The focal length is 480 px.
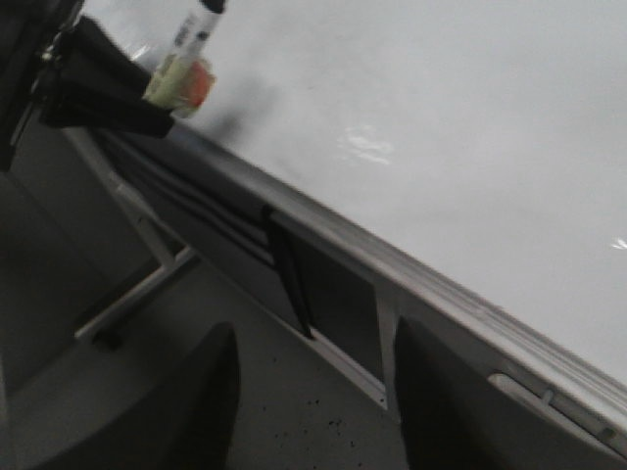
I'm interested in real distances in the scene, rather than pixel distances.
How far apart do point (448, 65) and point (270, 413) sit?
3.336 ft

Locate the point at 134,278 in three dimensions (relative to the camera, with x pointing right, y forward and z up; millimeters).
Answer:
(-492, 1298, -145)

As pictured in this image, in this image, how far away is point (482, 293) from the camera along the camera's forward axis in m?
0.26

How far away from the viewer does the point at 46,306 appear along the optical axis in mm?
1162

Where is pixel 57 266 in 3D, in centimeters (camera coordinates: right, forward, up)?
(-60.3, 112.2, -9.8)

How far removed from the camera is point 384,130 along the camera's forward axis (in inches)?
11.26

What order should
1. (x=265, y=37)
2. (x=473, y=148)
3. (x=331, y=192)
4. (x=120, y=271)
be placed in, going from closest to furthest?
1. (x=473, y=148)
2. (x=331, y=192)
3. (x=265, y=37)
4. (x=120, y=271)

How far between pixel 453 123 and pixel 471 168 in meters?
0.03

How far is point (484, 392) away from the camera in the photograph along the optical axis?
0.08m

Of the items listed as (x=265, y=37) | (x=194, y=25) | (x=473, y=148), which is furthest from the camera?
(x=265, y=37)

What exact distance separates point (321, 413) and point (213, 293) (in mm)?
451

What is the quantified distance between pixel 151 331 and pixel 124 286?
0.14m

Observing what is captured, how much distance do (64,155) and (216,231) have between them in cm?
52.6

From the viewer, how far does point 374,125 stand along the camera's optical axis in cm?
28.9

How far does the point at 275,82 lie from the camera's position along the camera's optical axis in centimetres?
33.4

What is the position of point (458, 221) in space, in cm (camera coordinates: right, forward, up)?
(7.7, 26.1, 0.2)

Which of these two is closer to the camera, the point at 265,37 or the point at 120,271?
the point at 265,37

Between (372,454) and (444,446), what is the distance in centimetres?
103.2

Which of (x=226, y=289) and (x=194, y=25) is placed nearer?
(x=194, y=25)

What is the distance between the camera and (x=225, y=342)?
99 mm

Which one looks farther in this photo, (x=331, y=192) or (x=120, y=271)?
(x=120, y=271)

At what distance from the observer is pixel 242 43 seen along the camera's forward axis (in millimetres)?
351

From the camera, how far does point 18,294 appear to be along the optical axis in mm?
1088
